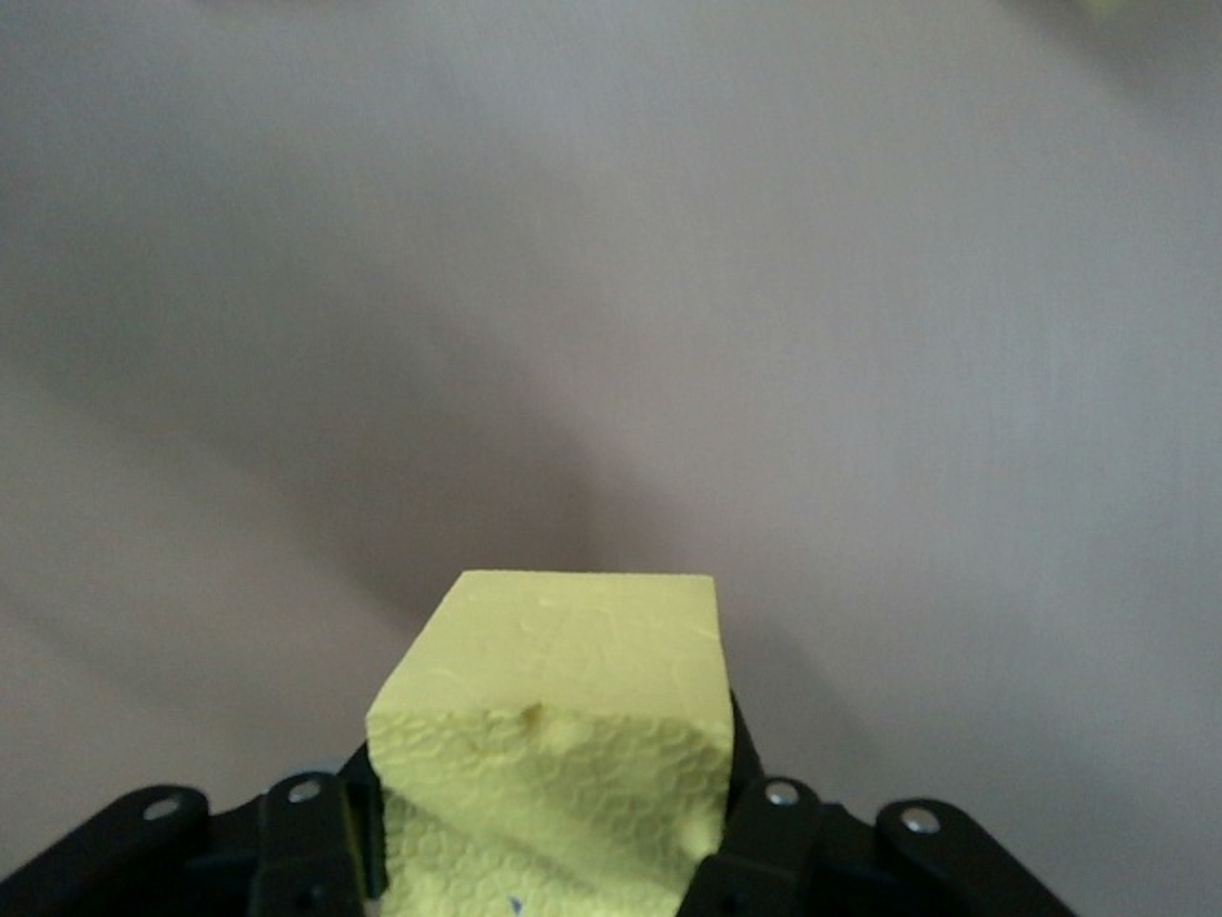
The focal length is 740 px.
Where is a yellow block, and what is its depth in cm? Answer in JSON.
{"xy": [548, 730], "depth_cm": 11.2}
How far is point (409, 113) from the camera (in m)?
0.215
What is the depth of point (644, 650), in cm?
13.3
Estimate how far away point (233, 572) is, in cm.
25.4
